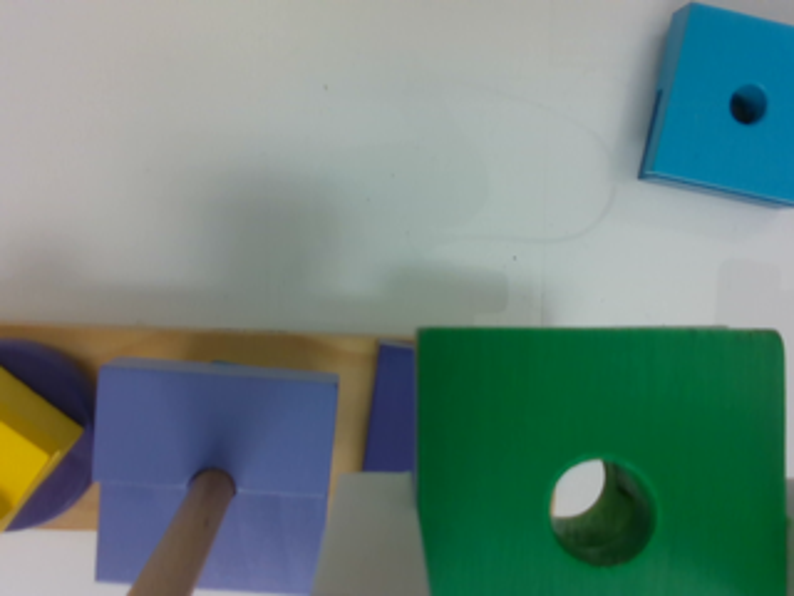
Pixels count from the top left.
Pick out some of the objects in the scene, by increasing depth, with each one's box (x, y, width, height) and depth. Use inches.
blue block with hole: [94, 358, 243, 236], 9.8 in
purple rectangular block: [94, 358, 243, 136], 9.8 in
purple rectangular block: [97, 484, 231, 110], 10.4 in
yellow block: [0, 368, 82, 163], 10.9 in
purple round block: [0, 340, 94, 191], 11.8 in
purple rectangular block: [365, 343, 52, 129], 12.3 in
wooden peg board: [0, 325, 377, 204], 12.4 in
blue block with hole: [640, 2, 154, 204], 12.5 in

